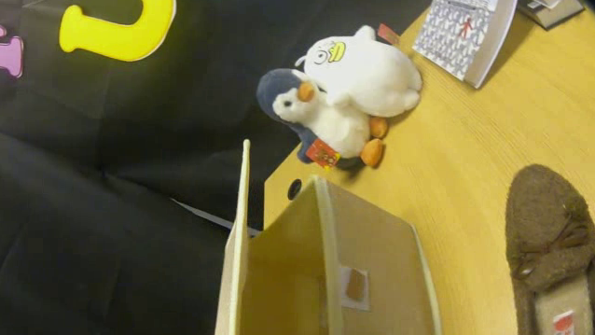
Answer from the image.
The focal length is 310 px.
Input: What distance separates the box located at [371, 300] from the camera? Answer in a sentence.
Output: The camera is 22.6 cm from the box located at [371, 300].
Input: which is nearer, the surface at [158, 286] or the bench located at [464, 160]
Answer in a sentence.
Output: The bench located at [464, 160] is closest.
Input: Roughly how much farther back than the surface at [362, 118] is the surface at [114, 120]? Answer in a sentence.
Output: Depth difference is 27.9 cm.
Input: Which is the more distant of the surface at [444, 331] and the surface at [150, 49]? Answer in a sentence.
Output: The farther one is the surface at [150, 49].
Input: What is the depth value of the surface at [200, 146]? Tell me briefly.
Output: 87.5 cm from the camera.
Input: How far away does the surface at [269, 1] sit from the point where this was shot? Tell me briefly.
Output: 56.2 cm from the camera.
